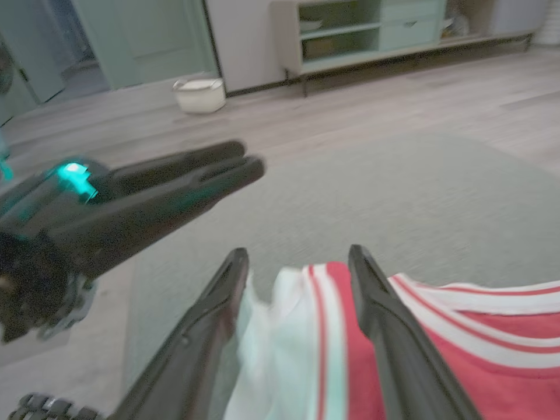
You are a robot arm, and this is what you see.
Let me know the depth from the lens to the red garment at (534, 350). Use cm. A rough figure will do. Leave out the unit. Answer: 15
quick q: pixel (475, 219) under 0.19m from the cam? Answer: No
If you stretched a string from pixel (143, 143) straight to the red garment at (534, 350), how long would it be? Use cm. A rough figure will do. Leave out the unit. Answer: 180
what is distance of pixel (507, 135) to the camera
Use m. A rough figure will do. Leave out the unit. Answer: 1.15
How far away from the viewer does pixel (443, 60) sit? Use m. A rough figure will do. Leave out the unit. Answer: 2.17
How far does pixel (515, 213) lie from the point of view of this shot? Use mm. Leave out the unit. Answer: 261
